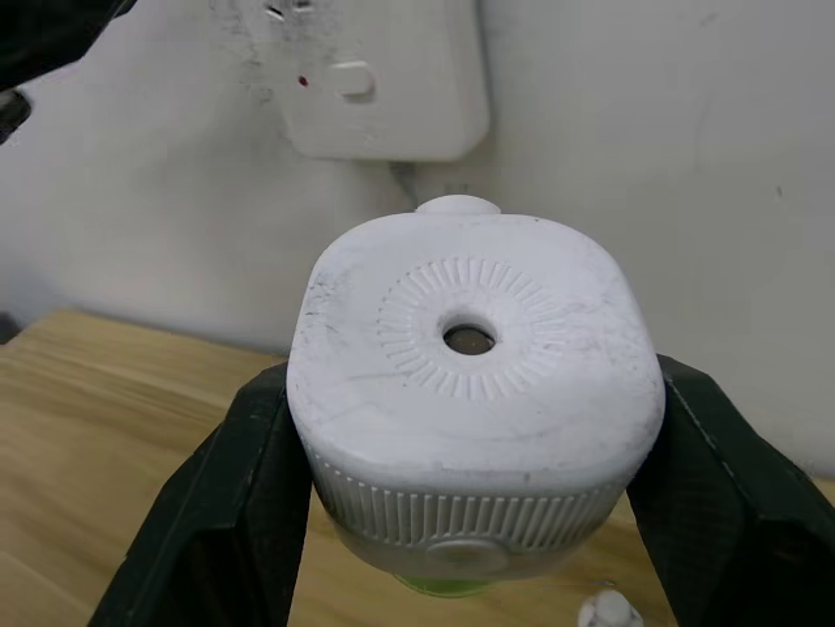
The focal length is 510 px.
To fit around the plugged-in mosquito repellent heater at (x=476, y=391), the fingers should spread 54 millimetres.
The z-distance from the camera to the plugged-in mosquito repellent heater at (x=476, y=391) is 71 millimetres.
